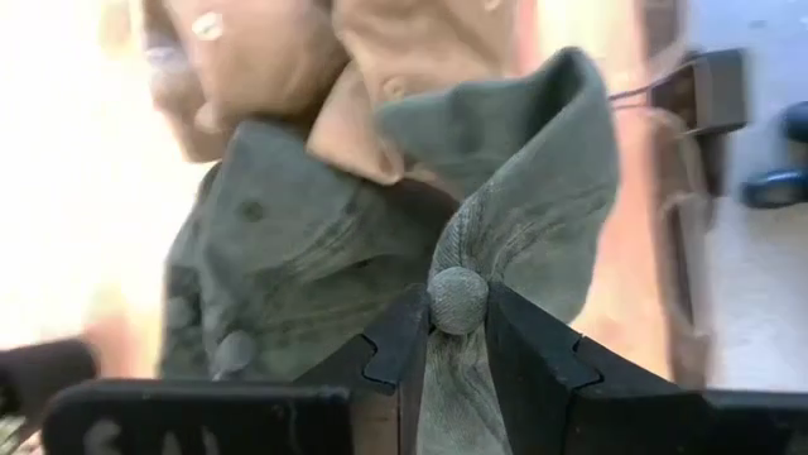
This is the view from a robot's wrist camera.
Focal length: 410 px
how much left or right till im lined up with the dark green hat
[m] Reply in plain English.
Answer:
0.022m to the right or so.
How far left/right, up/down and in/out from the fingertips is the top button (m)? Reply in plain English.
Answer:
To get to the top button: 0.002m to the right, 0.008m up and 0.013m back.
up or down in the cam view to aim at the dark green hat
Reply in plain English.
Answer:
In the picture, up.
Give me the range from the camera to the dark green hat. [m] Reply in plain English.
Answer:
The dark green hat sits about 0.108m away.
